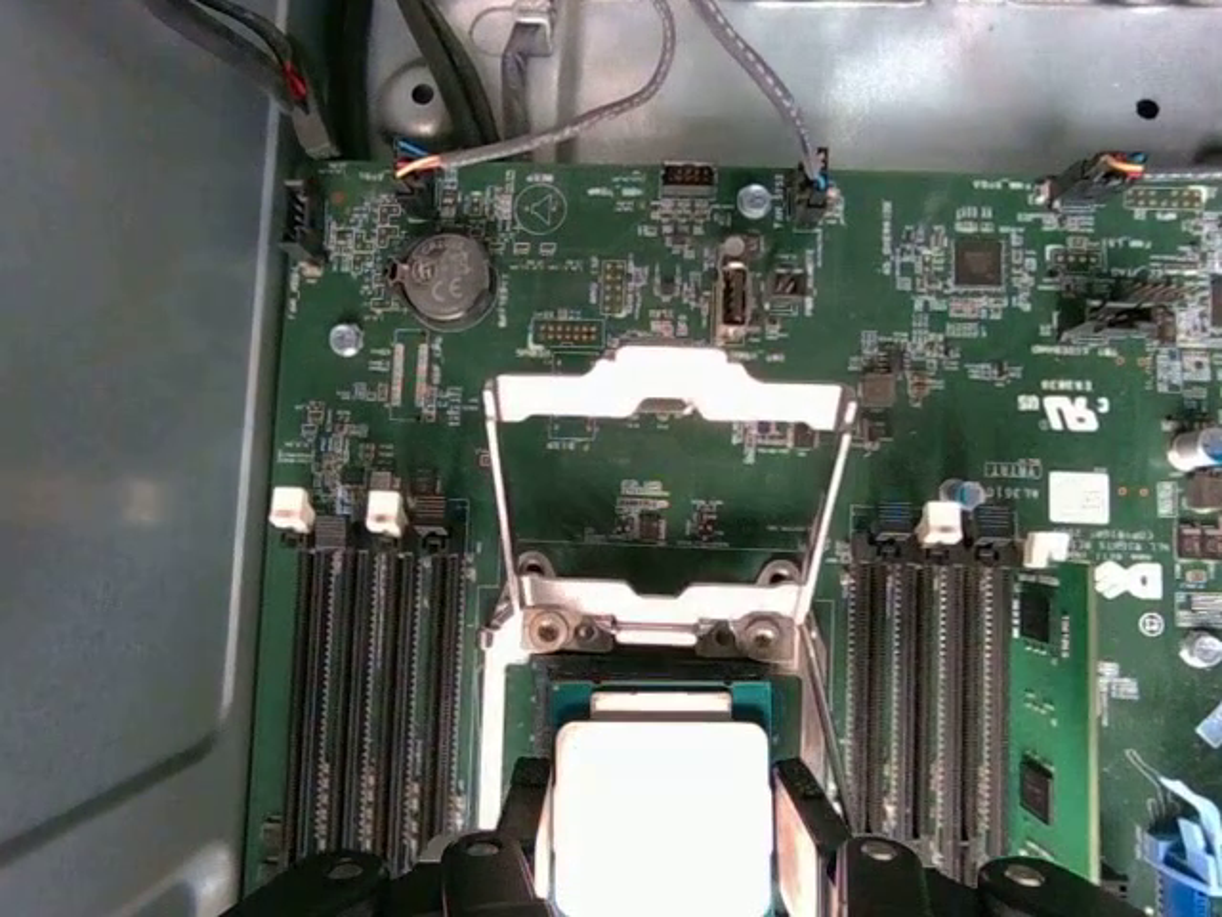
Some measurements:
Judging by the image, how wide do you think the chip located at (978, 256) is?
11 mm.
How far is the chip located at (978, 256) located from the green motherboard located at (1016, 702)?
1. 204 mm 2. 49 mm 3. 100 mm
3.
